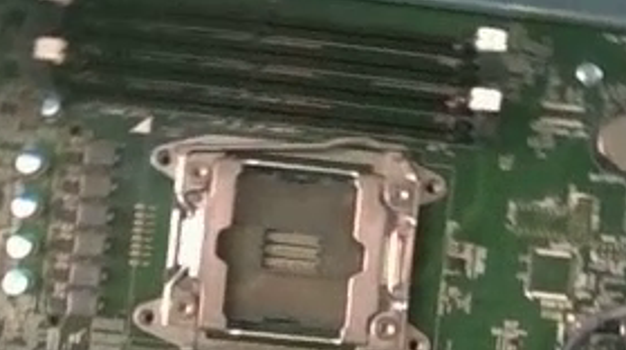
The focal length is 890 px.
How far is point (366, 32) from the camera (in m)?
0.312
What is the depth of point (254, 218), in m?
0.311
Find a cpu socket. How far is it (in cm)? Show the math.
Position in the image: (290, 236)
Edge pixels: (171, 237), (412, 258)
Size in the image = √((412 - 171)² + (258 - 237)²) = 242 px
Actual size ≈ 8.5 cm
Distance from the camera = focal length × actual size / size in the image = 890 × 8.5 / 242 = 31.3 cm
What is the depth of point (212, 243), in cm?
30.5
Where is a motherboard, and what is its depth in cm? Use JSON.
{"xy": [232, 265], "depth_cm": 31.0}
